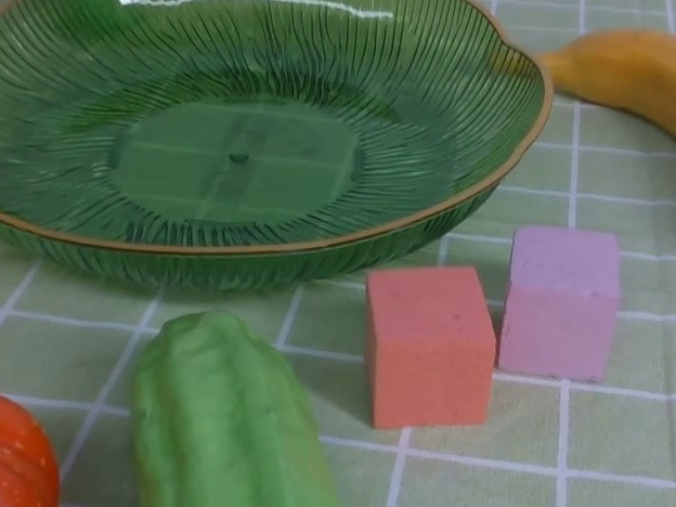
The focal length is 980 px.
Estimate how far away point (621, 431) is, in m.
0.30
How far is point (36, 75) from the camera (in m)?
0.43
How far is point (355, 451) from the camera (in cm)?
29.6
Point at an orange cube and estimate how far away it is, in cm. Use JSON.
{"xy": [432, 338], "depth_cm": 28.2}
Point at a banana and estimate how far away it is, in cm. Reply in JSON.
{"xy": [635, 69], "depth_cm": 43.6}
